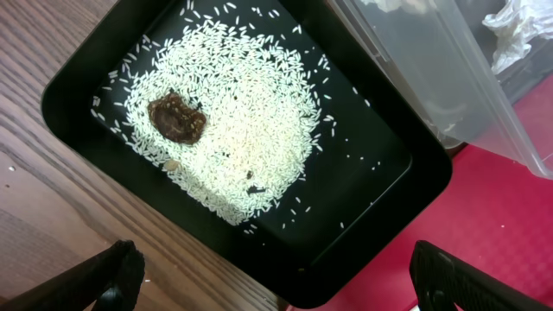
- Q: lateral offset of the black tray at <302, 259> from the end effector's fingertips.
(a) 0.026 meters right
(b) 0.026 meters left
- a
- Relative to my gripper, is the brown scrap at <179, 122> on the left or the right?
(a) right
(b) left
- b
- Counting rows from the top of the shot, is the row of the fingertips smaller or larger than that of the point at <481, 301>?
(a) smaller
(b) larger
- a
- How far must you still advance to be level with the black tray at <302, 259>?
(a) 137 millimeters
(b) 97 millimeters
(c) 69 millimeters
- a
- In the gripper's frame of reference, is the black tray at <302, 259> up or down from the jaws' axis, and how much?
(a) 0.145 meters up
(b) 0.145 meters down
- b
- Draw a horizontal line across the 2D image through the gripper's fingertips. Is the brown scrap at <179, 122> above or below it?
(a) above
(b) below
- a
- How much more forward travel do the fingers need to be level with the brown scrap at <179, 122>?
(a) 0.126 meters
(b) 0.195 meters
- a
